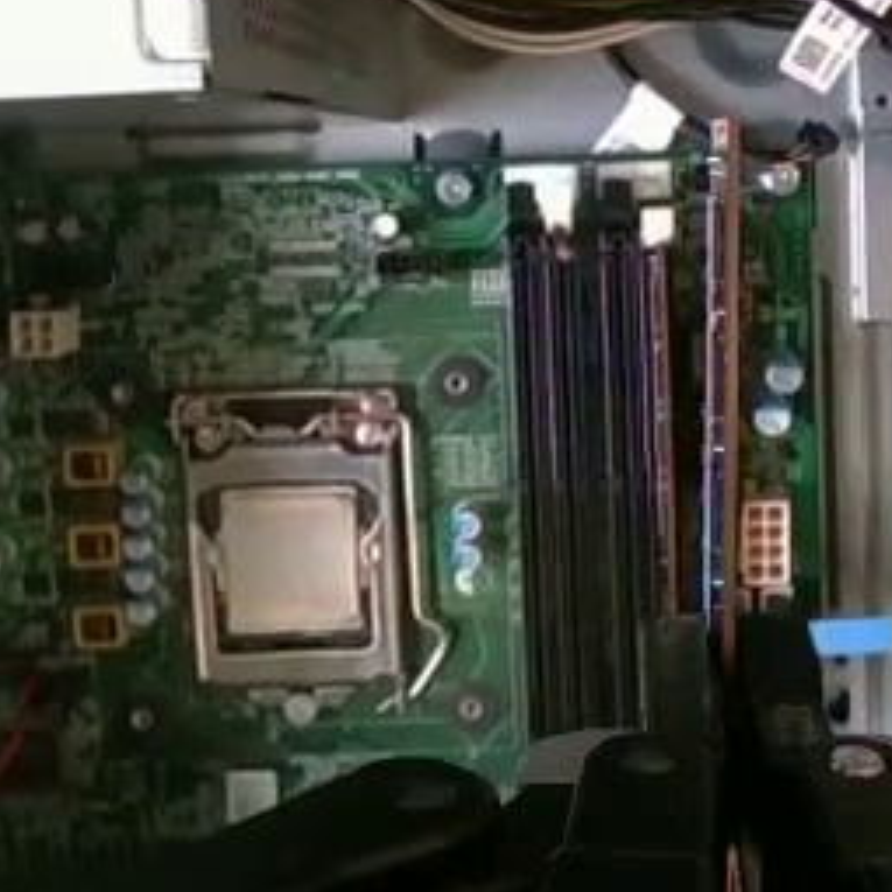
Operator: Before I do anything, I need to know how wide the processor socket seen at (299,473) is. Measure in inches. No need to be exact.
Robot: 2
